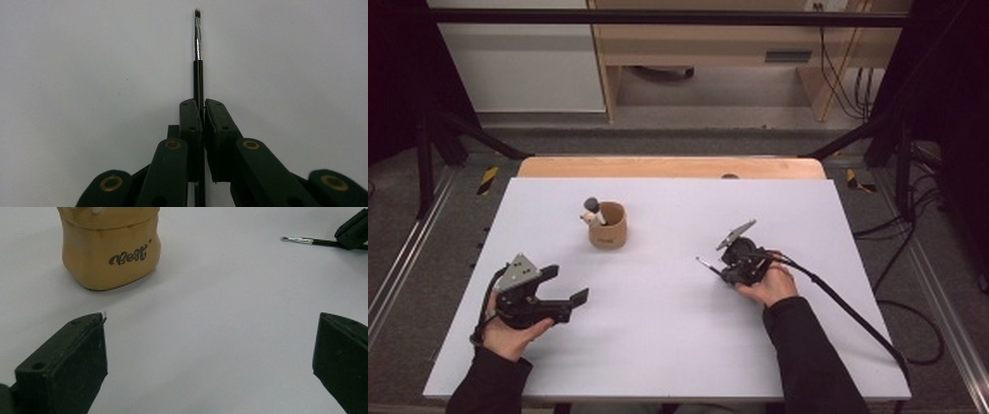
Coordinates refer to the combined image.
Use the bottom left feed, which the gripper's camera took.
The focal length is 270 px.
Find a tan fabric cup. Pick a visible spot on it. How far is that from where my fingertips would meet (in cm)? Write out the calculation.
Where the fingertips would meet: pixel (205, 330), depth ~ 11.4 cm
Tan fabric cup: pixel (109, 232), depth ~ 19.4 cm
Ahead = object depth - fingertip depth = 19.4 - 11.4 = 8.0 cm
Right of the fingertips ~ -6.2 cm
Down from the fingertips ~ -6.5 cm
Total distance = sqrt(ahead**2 + right**2 + down**2) = sqrt(8.0**2 + (-6.2)**2 + (-6.5)**2) = 12.0 cm
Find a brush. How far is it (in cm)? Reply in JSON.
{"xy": [316, 242], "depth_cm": 31.6}
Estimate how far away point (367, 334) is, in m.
0.08
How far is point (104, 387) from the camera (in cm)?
17.6
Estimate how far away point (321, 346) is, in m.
0.09
